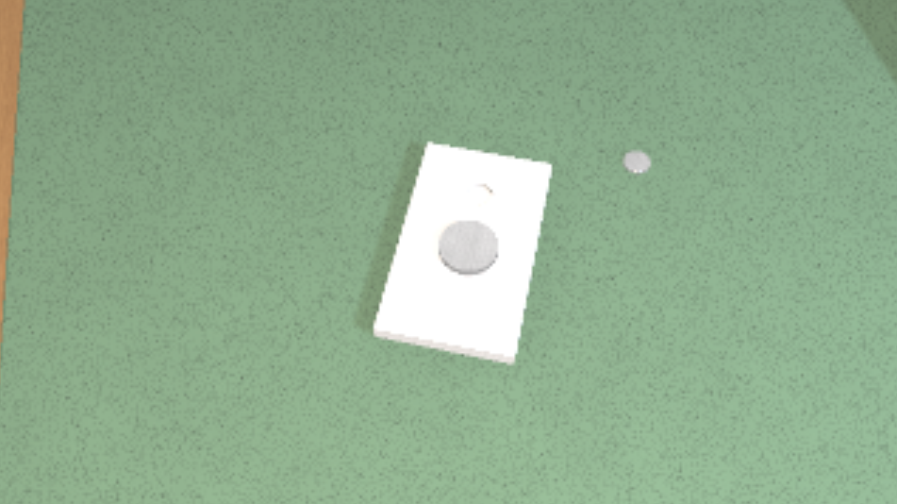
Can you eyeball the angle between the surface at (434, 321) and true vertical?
90°.
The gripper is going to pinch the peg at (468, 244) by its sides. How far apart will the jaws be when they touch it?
4.8 centimetres.
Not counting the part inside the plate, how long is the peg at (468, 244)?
0.7 centimetres.
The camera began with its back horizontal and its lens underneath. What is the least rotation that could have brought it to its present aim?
31°.
